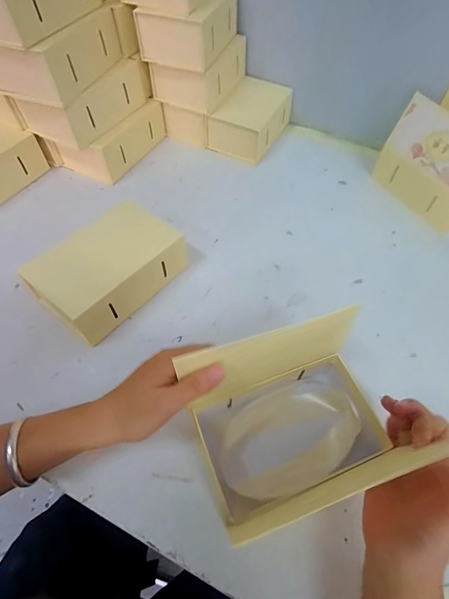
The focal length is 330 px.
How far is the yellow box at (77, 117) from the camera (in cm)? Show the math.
Endpoints: (28, 129), (149, 85)
True span ~ 19.4 cm
Span in pixels = sqrt((149 - 28)**2 + (129 - 85)**2) = 129 px
Distance = focal length * true span / span in pixels = 330 * 19.4 / 129 = 49.6 cm
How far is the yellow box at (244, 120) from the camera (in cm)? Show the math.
Endpoints: (262, 80), (235, 158)
True span ~ 15.1 cm
Span in pixels = sqrt((262 - 235)**2 + (158 - 80)**2) = 83 px
Distance = focal length * true span / span in pixels = 330 * 15.1 / 83 = 60.0 cm
